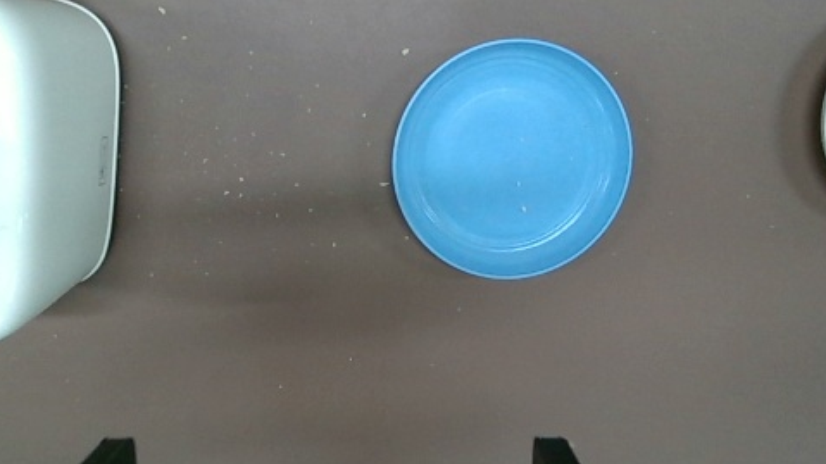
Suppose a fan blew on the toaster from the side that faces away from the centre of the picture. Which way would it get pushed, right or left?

right

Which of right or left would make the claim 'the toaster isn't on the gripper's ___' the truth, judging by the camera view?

right

